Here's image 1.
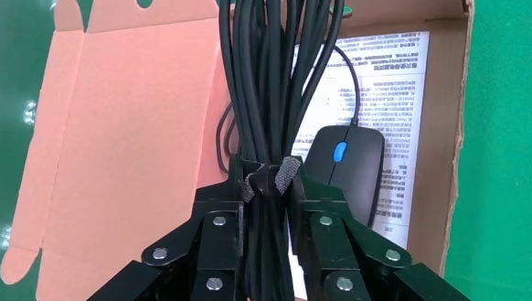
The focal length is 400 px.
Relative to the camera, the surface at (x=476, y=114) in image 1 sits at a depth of 10.7 in.
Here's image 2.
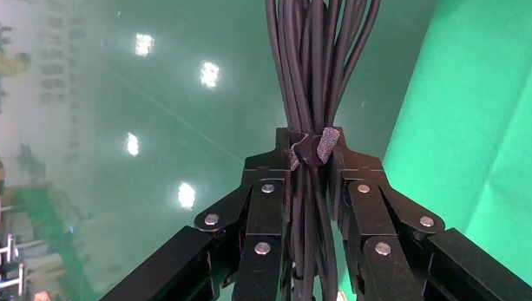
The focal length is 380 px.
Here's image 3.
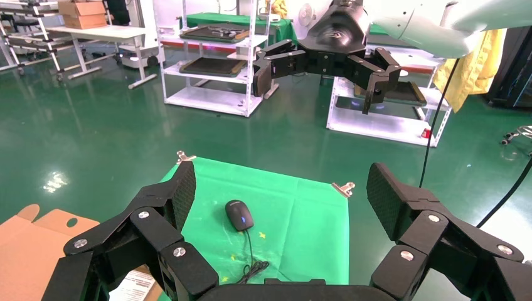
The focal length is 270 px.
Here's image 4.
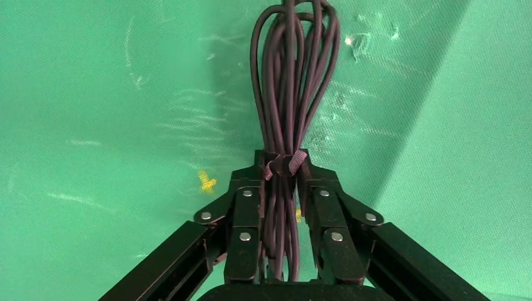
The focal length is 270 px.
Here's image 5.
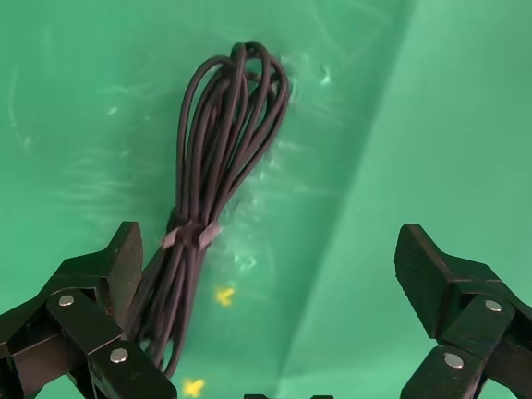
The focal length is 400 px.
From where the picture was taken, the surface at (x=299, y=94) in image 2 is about 5.9 in away.
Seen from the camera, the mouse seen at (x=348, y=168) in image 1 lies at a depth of 11.2 in.
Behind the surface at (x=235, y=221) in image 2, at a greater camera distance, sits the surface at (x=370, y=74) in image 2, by 13.5 in.
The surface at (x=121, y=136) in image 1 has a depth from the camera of 15.5 in.
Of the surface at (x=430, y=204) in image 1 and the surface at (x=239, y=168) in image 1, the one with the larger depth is the surface at (x=430, y=204) in image 1.
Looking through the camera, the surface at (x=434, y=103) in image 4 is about 6.6 in away.
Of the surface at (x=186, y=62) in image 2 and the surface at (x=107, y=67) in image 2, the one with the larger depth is the surface at (x=107, y=67) in image 2.
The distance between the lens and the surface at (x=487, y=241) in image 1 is 10.2 in.
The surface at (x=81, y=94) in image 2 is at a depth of 45.5 in.
